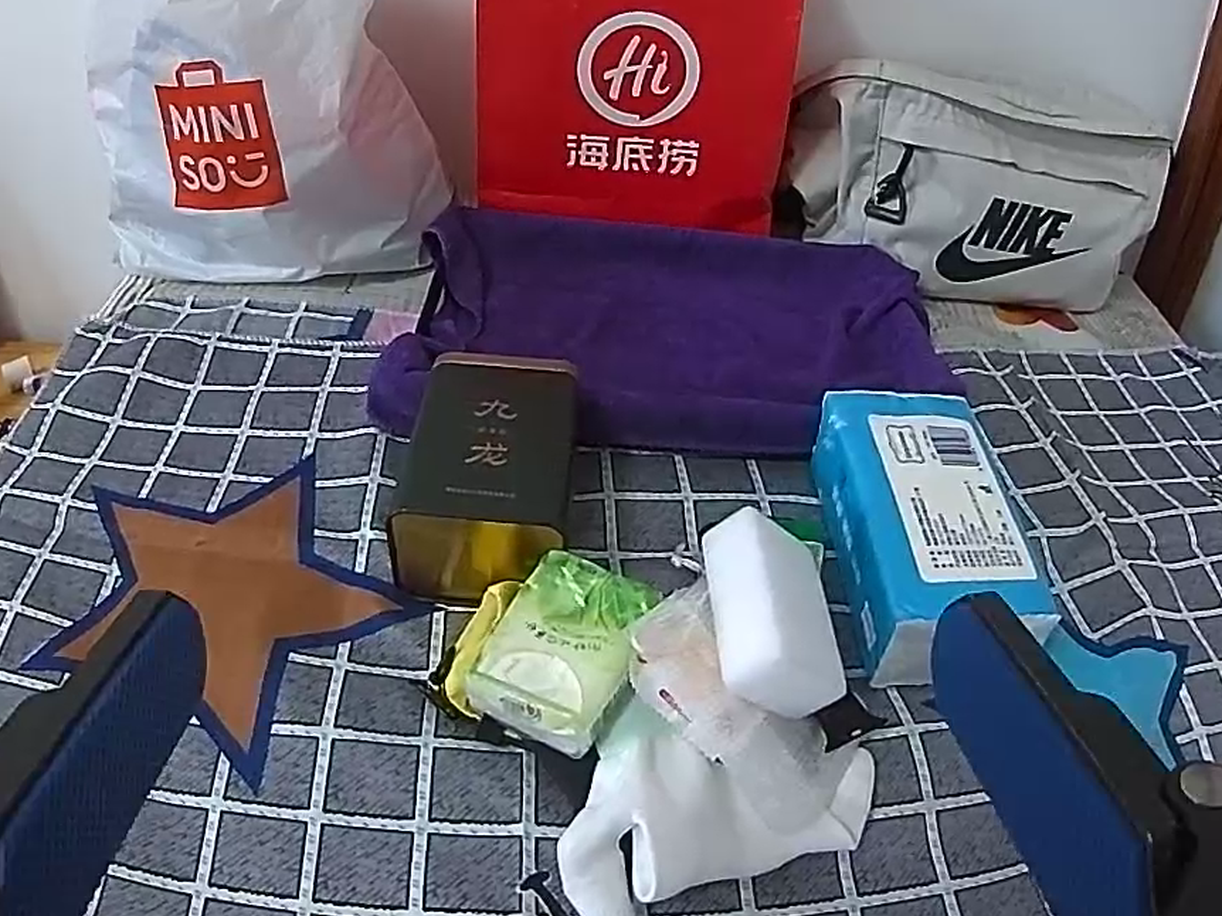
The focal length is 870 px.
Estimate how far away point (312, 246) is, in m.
0.585
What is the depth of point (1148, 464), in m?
0.516
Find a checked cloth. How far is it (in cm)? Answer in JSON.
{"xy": [331, 840], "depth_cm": 29.7}
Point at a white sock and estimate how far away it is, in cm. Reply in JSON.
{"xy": [698, 810], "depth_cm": 29.3}
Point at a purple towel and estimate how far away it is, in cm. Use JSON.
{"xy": [672, 343], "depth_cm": 58.3}
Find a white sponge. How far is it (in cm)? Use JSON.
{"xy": [777, 614], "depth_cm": 32.6}
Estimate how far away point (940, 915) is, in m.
0.277
